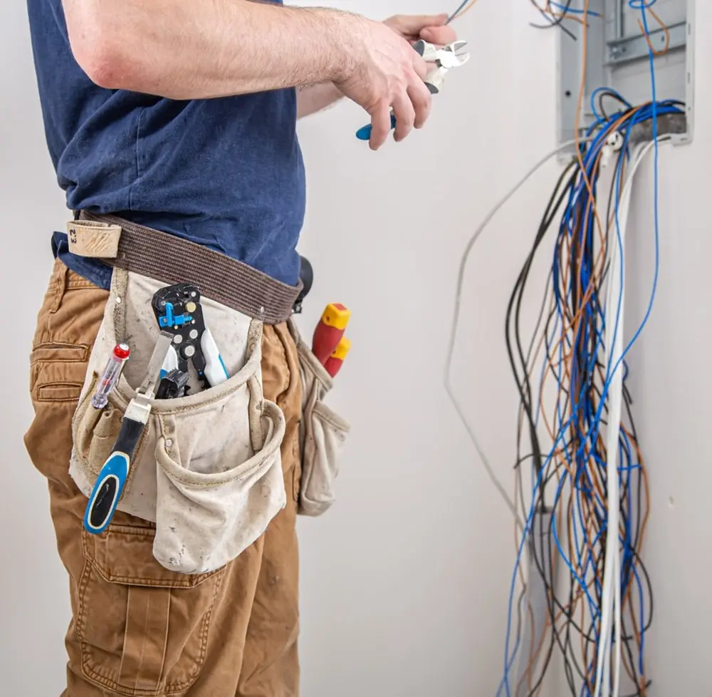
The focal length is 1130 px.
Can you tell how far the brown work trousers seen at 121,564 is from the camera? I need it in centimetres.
117
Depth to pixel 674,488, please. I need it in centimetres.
160
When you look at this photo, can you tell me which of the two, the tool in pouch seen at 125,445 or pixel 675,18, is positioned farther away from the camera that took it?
pixel 675,18
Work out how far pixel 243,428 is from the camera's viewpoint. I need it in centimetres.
120
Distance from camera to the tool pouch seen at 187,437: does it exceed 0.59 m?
Yes.
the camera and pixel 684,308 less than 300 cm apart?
Yes.
